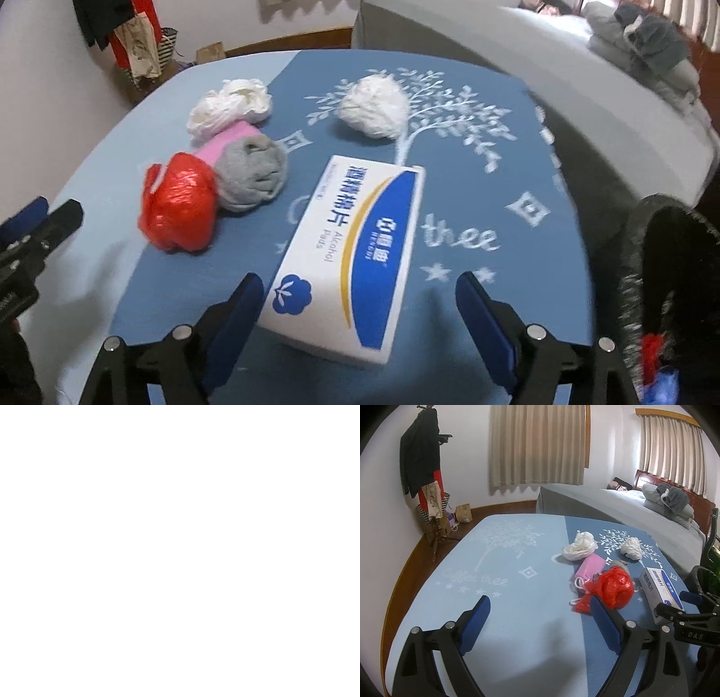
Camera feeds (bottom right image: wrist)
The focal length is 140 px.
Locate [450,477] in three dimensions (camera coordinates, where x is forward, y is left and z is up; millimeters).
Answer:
(1329, 1197, 1087)

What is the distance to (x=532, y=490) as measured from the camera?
6.302ft

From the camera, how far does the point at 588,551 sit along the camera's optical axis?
0.226m

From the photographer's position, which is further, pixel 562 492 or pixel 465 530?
pixel 465 530

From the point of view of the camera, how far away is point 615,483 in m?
2.196

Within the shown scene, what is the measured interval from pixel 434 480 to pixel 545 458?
1.529m

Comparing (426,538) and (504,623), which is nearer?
(504,623)

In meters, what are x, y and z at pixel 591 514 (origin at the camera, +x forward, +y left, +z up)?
(0.890, -0.367, 0.309)

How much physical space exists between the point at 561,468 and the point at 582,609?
7.188 ft

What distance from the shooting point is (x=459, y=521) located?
1.649m

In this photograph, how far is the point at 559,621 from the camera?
158 millimetres

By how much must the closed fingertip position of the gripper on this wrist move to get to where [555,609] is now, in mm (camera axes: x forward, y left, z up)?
(43, -22, -33)

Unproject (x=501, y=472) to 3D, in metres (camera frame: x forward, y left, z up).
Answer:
(1.560, 0.509, 1.162)

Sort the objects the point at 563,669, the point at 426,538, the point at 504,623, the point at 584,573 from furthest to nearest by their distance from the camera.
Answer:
the point at 426,538, the point at 584,573, the point at 504,623, the point at 563,669

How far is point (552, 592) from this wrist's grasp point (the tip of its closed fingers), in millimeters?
70

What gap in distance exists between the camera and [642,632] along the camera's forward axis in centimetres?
5.6

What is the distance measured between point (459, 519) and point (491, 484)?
0.653m

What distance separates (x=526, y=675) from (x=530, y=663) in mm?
15

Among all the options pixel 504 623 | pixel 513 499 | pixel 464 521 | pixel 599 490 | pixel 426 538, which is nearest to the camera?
pixel 504 623

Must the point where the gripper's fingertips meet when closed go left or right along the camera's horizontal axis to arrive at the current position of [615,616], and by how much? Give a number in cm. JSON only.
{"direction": "right", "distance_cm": 5.0}

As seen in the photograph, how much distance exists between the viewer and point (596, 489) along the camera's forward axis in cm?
152.1

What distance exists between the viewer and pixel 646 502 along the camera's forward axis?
121.5 cm

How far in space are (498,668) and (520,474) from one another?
2.053 m

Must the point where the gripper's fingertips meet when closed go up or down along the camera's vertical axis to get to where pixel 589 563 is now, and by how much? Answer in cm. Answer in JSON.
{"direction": "up", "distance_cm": 2.6}

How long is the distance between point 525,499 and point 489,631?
2.094 meters

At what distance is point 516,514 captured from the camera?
1.458 feet

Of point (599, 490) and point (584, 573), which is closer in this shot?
point (584, 573)
